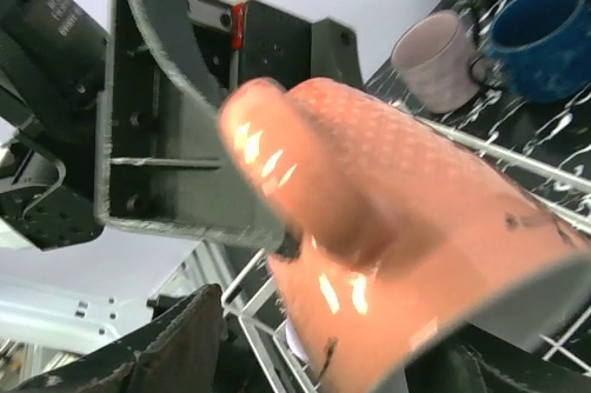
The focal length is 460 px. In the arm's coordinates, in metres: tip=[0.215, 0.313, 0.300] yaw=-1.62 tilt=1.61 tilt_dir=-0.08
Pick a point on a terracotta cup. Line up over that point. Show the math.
Terracotta cup: at (422, 241)
Going straight down, the gripper lands at: (305, 294)
Gap right in the image ≈ 0.050 m
Gap up in the image ≈ -0.021 m, after correcting for the viewing angle (in raw pixels, the point is above the landing spot)
Image right, in the arm's axes = (cos(yaw), sin(yaw)) = (cos(-1.62), sin(-1.62)) = (-0.049, -0.999)
Image up, in the arm's axes = (-sin(yaw), cos(yaw)) = (0.999, -0.049)
Move = gap right · image right + gap up · image up = 0.050 · (-0.049, -0.999) + (-0.021) · (0.999, -0.049) = (-0.023, -0.049) m
New position = tip + move = (0.215, 0.313) + (-0.023, -0.049) = (0.192, 0.264) m
Distance to move = √((-0.023)² + (-0.049)²) = 0.054 m
Already lined up (within 0.02 m)? 0.054 ≥ 0.02, so no
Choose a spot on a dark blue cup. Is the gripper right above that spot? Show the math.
Dark blue cup: at (543, 47)
Going straight down, the gripper lands at: (305, 294)
Gap right in the image ≈ 0.129 m
Gap up in the image ≈ 0.327 m
Image right, in the arm's axes = (cos(yaw), sin(yaw)) = (cos(-1.62), sin(-1.62)) = (-0.049, -0.999)
Image up, in the arm's axes = (-sin(yaw), cos(yaw)) = (0.999, -0.049)
Move = gap right · image right + gap up · image up = 0.129 · (-0.049, -0.999) + 0.327 · (0.999, -0.049) = (0.320, -0.145) m
New position = tip + move = (0.215, 0.313) + (0.320, -0.145) = (0.535, 0.168) m
Distance to move = √(0.320² + (-0.145)²) = 0.351 m
Lined up (within 0.02 m)? 0.351 ≥ 0.02, so no
